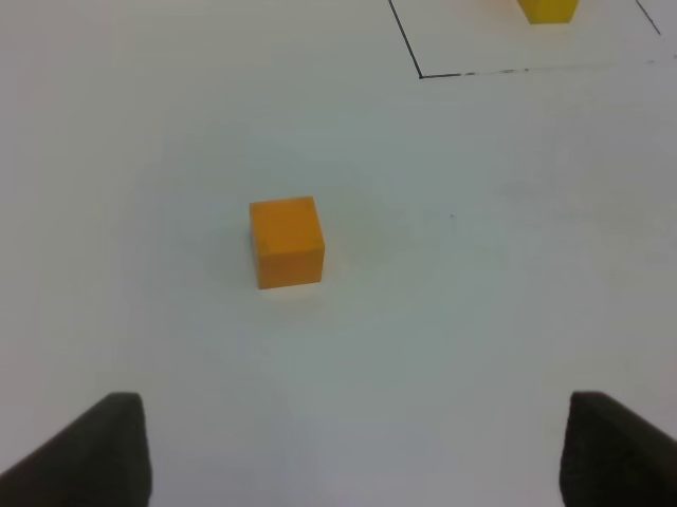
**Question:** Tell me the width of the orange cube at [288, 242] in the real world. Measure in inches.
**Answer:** Best guess: 1.6 inches.

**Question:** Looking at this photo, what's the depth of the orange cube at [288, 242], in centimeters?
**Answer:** Roughly 37.1 centimeters.

